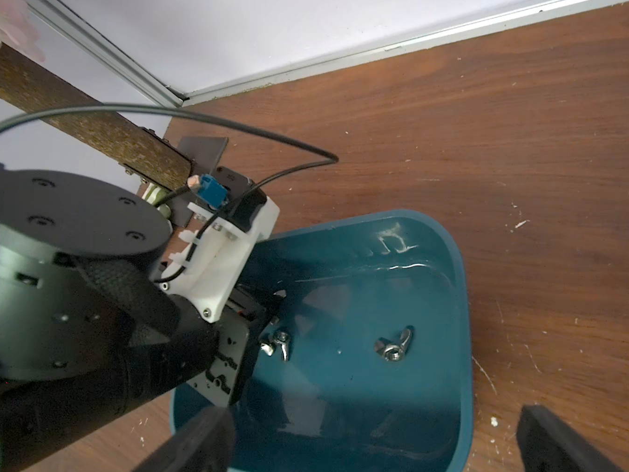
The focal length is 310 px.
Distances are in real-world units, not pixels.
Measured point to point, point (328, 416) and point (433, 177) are 0.220 meters apart.
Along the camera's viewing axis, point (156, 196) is 0.567 meters out.
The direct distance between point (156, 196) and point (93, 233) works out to 0.467 meters.
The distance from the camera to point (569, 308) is 0.186 meters.
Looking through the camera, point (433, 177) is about 0.289 meters away.
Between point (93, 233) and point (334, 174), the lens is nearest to point (93, 233).
